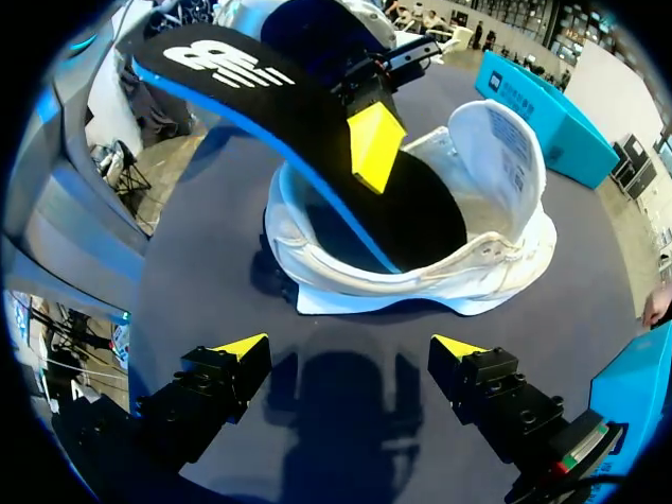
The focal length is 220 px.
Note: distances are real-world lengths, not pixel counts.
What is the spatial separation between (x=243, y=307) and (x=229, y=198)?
0.14 metres

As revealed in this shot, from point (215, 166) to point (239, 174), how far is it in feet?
0.19

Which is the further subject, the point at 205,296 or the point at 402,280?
the point at 205,296

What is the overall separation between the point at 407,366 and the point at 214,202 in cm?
28.8

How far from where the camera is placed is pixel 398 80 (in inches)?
4.69

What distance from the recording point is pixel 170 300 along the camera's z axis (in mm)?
200

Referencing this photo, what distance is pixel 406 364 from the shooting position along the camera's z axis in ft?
0.55

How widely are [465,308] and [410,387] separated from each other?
8.5cm

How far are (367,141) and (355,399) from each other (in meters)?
0.18

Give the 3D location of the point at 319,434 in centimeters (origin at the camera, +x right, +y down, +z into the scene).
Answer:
(-1.7, 15.4, 14.3)

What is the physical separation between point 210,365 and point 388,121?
0.431 feet

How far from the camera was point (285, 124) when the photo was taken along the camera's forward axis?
0.241ft

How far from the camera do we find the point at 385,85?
0.352ft

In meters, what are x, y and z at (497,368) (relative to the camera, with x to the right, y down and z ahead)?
(0.056, 0.041, 0.055)

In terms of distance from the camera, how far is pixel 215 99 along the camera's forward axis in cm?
5.3

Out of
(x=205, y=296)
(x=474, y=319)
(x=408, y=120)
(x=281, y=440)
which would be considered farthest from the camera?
(x=408, y=120)

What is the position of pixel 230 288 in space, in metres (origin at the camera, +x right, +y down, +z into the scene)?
(-0.107, 0.035, 0.205)

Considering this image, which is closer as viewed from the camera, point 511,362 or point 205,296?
point 511,362

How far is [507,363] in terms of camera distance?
0.06 m

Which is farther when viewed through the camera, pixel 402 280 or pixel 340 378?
pixel 340 378

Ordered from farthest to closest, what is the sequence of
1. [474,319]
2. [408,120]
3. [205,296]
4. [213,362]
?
[408,120] → [205,296] → [474,319] → [213,362]

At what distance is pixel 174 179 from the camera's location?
1425 mm

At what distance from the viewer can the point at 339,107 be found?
9.6 centimetres
